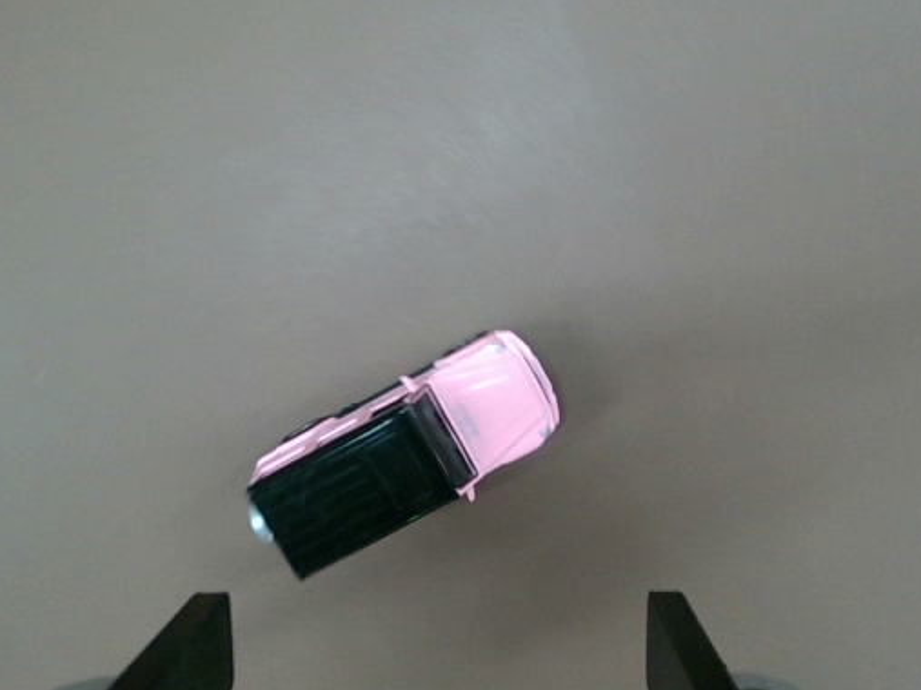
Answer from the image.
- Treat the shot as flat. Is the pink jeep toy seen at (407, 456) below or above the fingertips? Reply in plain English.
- The pink jeep toy seen at (407, 456) appears above the fingertips in the shot.
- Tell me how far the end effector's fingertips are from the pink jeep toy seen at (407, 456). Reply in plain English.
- About 10.1 cm straight-line.
